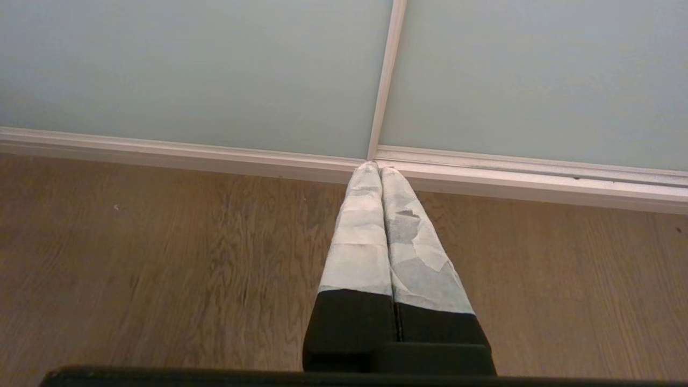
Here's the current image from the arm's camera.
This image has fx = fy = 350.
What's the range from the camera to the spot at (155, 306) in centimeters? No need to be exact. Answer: 66
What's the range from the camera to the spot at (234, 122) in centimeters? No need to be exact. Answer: 66
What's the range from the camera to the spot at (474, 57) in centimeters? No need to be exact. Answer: 48
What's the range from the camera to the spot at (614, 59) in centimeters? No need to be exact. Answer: 46
